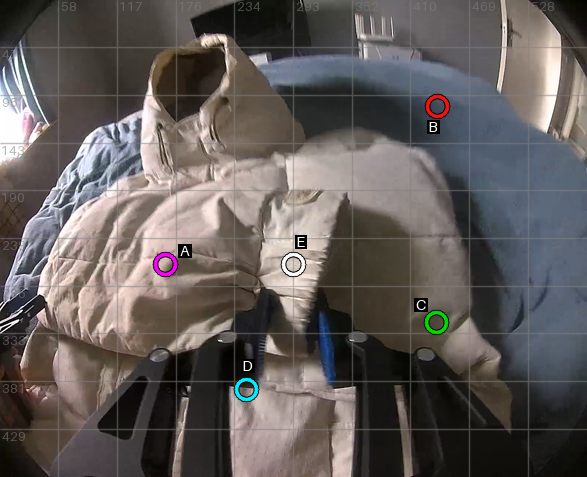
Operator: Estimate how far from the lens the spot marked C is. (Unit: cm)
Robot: 11.0 cm.
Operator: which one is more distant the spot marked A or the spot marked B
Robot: The spot marked B.
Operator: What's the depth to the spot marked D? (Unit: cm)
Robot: 12.1 cm.
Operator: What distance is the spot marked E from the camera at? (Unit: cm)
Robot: 11.8 cm.
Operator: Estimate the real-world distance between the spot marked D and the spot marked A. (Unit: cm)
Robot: 9.5 cm.
